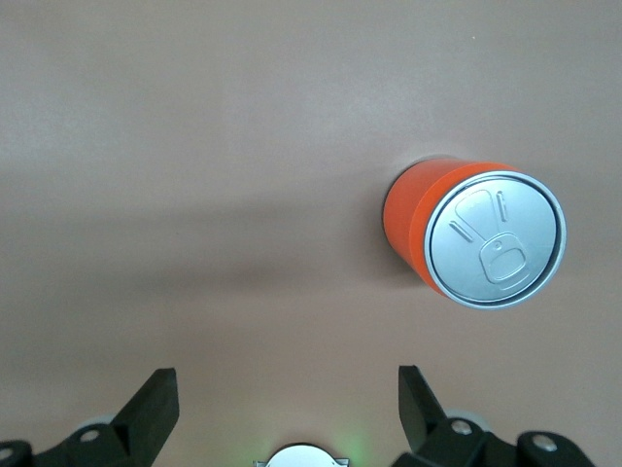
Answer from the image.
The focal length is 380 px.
Query: Distance the end effector must still advance to come level with the can?
Result: 265 mm
Query: wrist view, fingers at the can, up or down?
Result: up
Query: Is the can leftward or rightward of the gripper?
Result: right
